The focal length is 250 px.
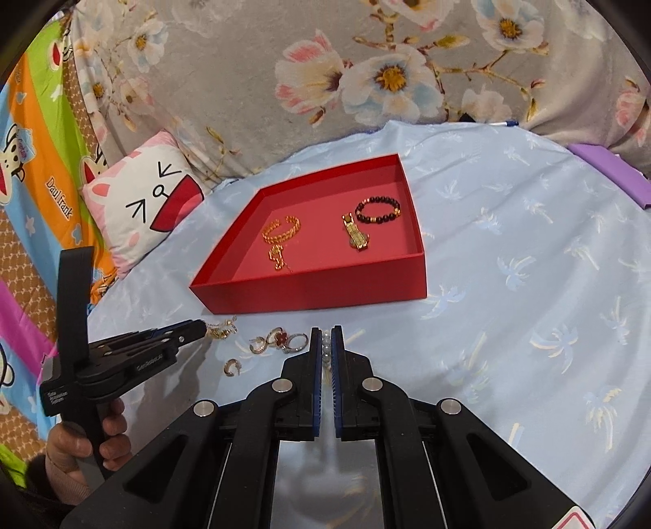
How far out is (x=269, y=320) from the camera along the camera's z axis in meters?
0.25

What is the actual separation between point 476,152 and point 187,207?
2.278 feet

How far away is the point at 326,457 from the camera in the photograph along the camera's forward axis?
13.4cm

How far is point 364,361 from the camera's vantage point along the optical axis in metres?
0.10

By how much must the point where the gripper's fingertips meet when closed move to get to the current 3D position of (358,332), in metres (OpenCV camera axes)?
(0.025, 0.012, 0.075)

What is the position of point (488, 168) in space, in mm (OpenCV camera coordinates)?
(253, -166, 313)

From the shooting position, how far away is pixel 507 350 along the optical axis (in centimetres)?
14.2

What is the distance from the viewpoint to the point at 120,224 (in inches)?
19.61

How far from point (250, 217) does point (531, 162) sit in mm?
494

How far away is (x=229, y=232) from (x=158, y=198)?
412 mm

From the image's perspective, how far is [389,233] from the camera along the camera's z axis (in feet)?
0.93

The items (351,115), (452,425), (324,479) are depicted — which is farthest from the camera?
(351,115)

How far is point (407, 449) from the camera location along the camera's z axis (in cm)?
5.0

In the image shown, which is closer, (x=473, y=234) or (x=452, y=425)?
(x=452, y=425)

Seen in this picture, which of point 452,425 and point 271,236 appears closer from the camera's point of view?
point 452,425

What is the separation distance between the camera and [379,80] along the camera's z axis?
41.2 centimetres

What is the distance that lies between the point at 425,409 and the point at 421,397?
89 mm

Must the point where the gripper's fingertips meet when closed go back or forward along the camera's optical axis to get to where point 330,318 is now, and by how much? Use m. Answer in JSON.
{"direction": "forward", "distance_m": 0.095}

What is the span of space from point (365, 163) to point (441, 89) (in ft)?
0.98

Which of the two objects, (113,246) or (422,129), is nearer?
(422,129)

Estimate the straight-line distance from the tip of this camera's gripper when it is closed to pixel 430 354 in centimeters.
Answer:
8.6

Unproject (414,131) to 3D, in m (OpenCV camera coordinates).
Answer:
(0.182, -0.296, 0.441)

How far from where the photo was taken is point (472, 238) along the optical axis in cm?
23.2

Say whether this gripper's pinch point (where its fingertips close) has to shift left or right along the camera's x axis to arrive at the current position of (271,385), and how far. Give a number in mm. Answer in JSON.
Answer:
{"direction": "left", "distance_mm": 20}

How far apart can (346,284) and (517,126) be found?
0.58 metres

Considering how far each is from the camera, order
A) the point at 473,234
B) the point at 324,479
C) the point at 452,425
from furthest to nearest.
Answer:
the point at 473,234 > the point at 324,479 > the point at 452,425

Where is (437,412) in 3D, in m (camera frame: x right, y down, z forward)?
(0.034, 0.043, 0.064)
